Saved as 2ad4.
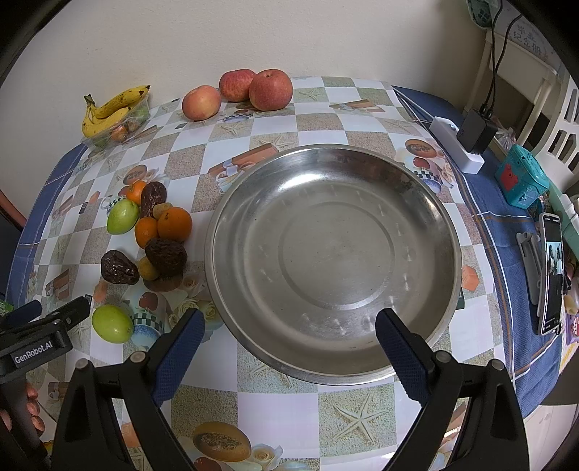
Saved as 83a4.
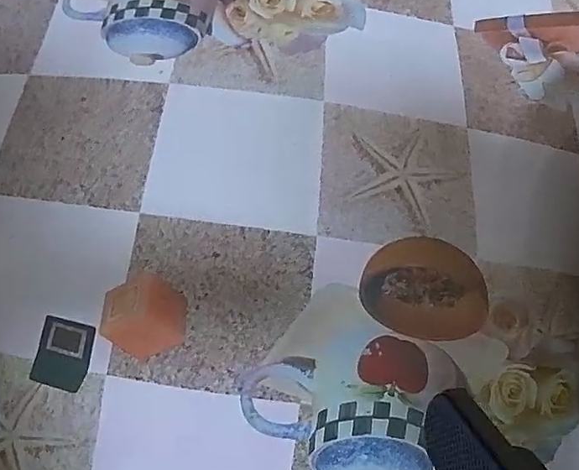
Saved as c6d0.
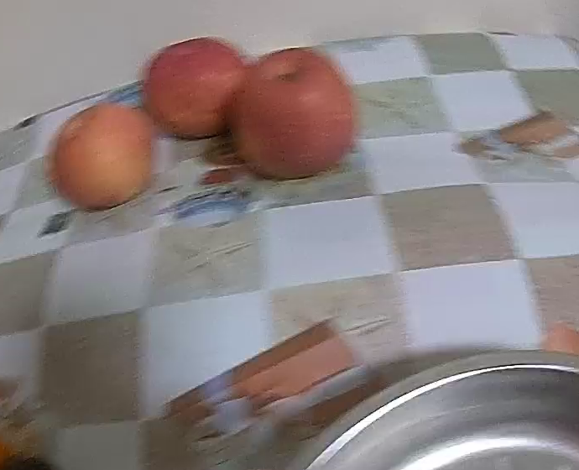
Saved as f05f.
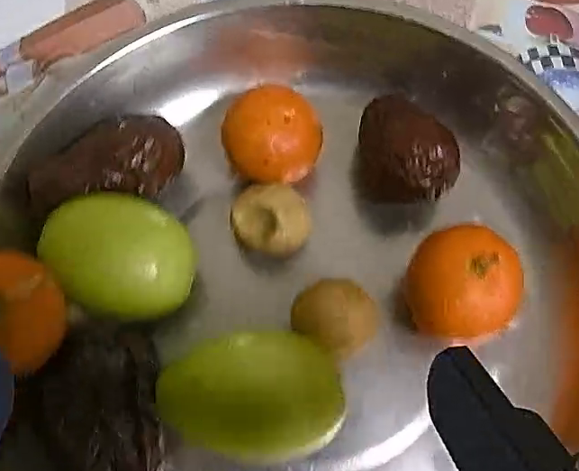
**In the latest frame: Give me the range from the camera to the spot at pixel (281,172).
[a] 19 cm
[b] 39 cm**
a

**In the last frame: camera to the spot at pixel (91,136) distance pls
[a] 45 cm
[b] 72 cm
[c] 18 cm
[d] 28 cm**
c

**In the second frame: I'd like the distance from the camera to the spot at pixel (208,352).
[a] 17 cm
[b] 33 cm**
a

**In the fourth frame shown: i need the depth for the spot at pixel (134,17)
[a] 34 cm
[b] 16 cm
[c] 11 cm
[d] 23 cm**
d

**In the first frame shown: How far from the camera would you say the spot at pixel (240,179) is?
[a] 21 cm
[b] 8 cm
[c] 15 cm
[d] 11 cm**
a

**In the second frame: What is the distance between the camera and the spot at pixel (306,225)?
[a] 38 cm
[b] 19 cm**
b

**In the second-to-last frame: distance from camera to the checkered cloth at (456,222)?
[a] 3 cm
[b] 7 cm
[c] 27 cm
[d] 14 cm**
c

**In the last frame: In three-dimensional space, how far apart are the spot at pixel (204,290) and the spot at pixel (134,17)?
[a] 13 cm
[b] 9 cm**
a

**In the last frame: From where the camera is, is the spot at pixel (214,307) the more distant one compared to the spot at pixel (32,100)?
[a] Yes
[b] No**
b

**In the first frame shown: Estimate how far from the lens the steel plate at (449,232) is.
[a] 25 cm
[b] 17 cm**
b

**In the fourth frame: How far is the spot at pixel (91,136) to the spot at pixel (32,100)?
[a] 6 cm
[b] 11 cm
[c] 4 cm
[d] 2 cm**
a

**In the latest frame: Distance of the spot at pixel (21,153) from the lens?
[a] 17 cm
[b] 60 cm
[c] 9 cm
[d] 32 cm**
a

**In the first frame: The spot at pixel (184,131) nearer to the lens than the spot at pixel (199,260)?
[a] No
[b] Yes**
a

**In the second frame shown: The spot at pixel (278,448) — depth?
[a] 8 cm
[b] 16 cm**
b

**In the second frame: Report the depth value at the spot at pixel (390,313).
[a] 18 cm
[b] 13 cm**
a

